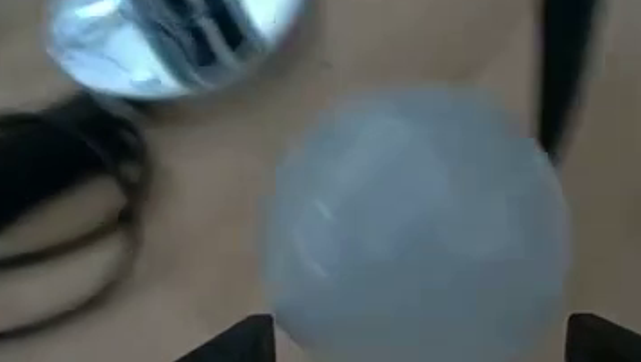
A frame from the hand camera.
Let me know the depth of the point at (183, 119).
I'd say 8.6 in.
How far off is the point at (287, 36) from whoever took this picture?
I'd estimate 9.0 in.
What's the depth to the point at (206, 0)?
The point at (206, 0) sits about 8.0 in away.
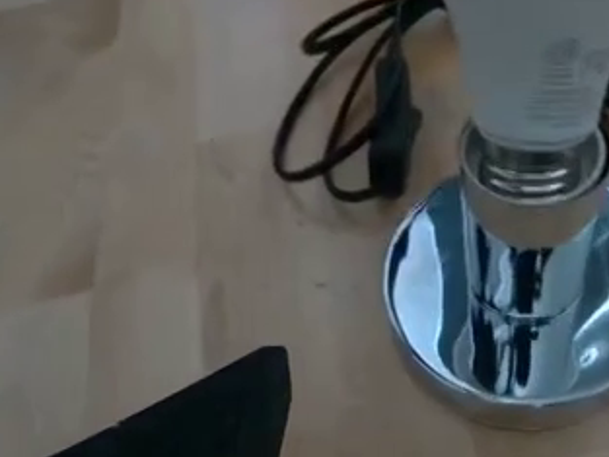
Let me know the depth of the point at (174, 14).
I'd say 14.3 in.
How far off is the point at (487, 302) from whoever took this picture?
I'd estimate 7.9 in.
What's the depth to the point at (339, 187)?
The point at (339, 187) sits about 10.5 in away.
